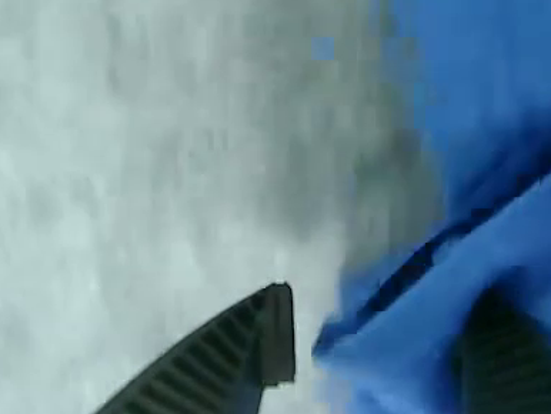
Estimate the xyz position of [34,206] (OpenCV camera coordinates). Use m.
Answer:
(-0.056, 0.000, 0.158)

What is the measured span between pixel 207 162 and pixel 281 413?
6.6 centimetres

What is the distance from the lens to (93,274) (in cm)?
16.1

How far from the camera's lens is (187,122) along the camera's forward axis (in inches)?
5.70

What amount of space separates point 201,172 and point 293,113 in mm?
25

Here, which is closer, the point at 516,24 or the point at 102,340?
the point at 516,24

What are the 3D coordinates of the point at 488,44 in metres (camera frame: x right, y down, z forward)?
(0.041, -0.031, 0.123)

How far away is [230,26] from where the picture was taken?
13.6 centimetres

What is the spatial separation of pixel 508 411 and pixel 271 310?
47 mm

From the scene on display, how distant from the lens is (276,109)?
0.463 feet

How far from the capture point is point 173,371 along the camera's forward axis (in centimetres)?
10.6

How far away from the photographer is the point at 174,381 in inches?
4.06

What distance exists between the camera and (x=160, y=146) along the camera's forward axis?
0.148 meters

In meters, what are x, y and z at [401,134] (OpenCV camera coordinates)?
(0.028, -0.016, 0.140)

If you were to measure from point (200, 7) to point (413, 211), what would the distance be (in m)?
0.064

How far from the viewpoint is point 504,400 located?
0.095 m

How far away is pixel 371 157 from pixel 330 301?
3.7cm

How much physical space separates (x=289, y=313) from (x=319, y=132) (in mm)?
42

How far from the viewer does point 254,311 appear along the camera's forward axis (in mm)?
123
